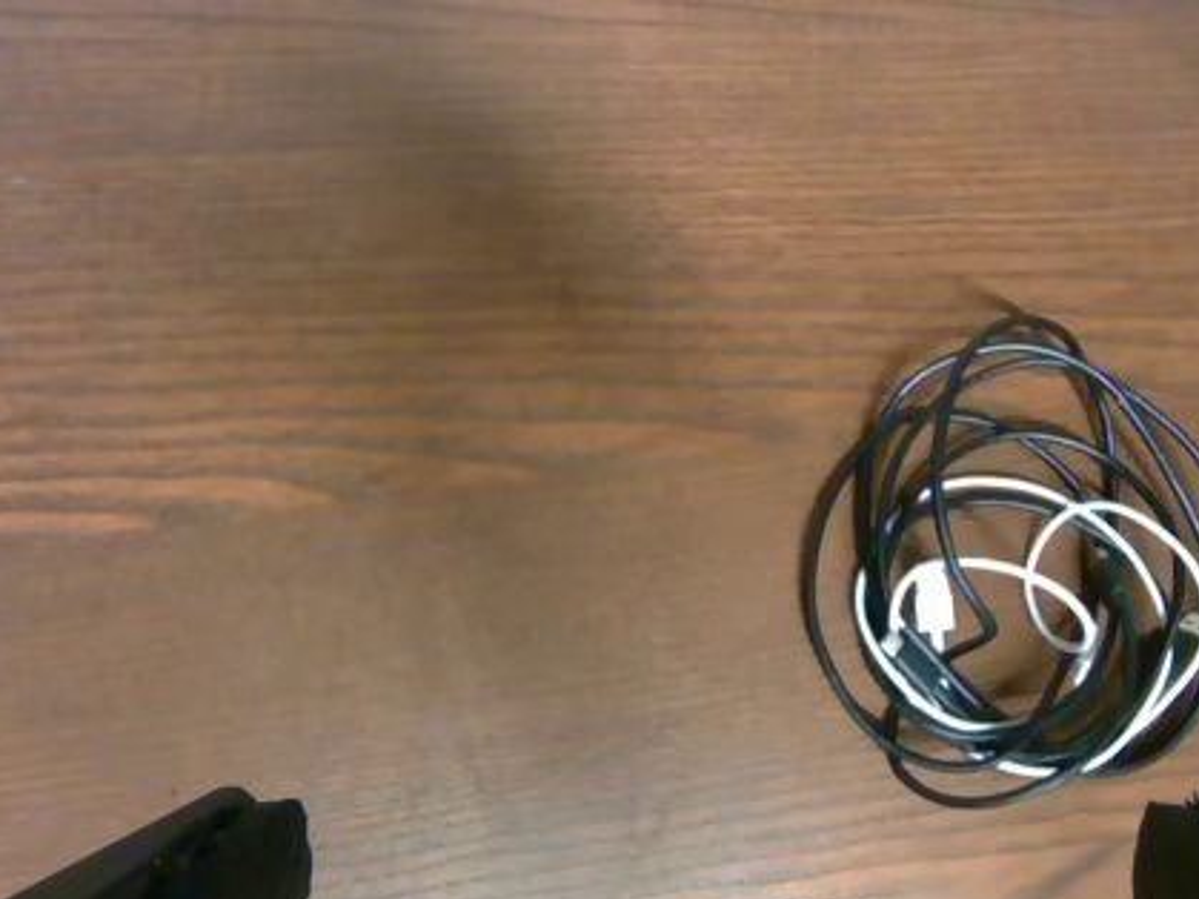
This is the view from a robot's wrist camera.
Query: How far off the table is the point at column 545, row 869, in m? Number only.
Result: 0.000
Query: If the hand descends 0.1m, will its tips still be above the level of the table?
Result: yes
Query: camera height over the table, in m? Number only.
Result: 0.353
